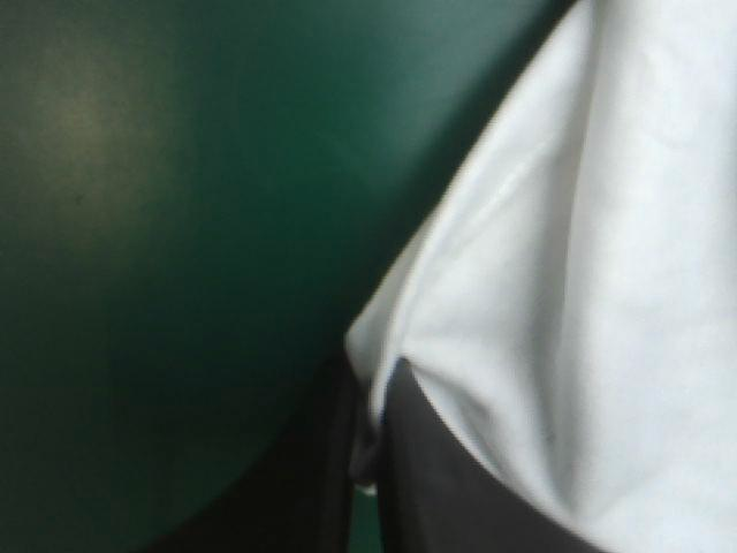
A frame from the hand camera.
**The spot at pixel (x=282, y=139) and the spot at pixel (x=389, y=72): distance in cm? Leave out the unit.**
2.2

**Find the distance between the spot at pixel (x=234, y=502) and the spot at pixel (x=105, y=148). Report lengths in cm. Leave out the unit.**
6.2

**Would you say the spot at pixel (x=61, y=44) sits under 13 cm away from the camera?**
yes

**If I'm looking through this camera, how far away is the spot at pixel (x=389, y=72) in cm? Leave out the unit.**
9.6

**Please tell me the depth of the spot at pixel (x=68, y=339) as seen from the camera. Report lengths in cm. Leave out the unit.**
10.9

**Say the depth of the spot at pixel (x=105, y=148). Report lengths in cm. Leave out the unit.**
9.7

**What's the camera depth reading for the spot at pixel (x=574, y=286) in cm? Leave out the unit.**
11.7

